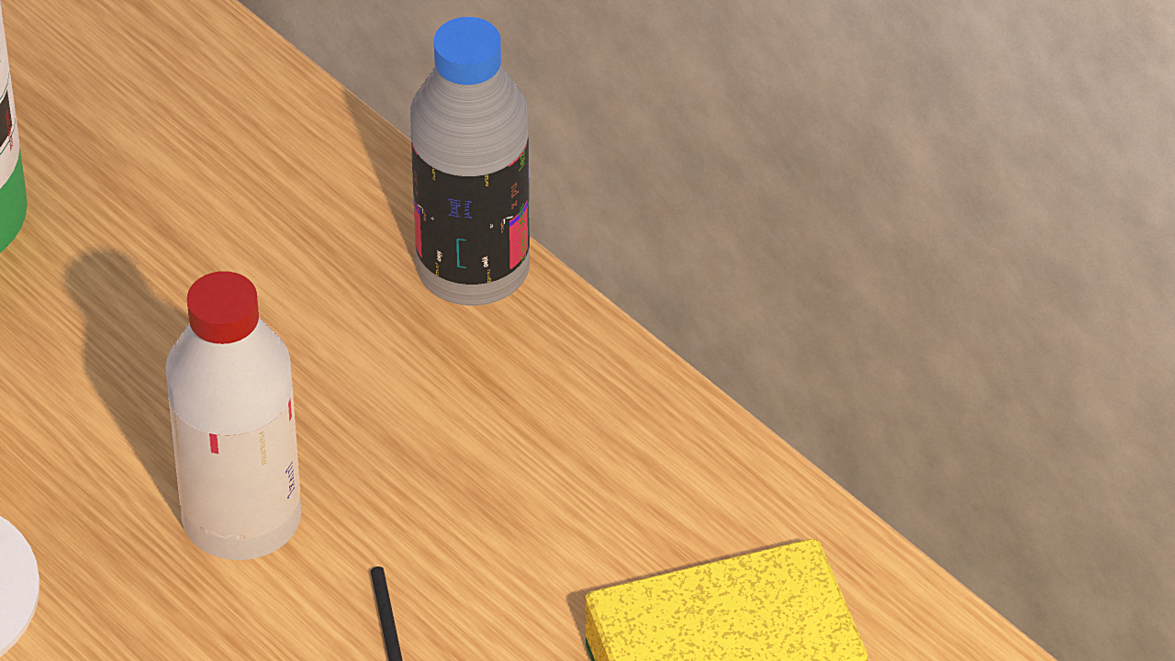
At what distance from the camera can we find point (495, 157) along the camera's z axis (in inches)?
80.13

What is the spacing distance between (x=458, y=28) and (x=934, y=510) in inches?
26.11

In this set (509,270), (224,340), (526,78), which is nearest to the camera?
(224,340)

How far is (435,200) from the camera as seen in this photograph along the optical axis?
2060 mm

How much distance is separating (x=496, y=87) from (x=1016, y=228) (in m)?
0.430

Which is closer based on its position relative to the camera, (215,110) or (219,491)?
(219,491)

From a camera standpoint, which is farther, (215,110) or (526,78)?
(526,78)

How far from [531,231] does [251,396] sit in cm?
85.2

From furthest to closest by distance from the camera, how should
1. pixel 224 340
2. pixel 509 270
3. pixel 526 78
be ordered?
pixel 526 78
pixel 509 270
pixel 224 340

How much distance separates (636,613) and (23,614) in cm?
27.3

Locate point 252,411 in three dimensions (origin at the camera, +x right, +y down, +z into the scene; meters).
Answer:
(-0.144, 0.035, 1.935)

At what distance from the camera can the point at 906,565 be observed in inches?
79.07

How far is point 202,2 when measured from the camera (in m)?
2.238

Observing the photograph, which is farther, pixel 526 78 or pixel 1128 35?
pixel 526 78

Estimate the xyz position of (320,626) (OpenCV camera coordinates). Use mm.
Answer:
(-118, 131, 1986)

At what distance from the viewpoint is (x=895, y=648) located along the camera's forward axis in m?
1.978

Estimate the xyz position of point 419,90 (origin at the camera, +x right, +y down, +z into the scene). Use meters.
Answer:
(-0.076, -0.109, 2.043)

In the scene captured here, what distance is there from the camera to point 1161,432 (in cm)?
235.6

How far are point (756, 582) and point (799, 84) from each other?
547 millimetres

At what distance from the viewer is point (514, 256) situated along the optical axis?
2.095m

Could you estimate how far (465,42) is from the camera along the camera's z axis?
2.012m

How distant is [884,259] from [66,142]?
1.684 feet

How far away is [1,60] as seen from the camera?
205.9cm
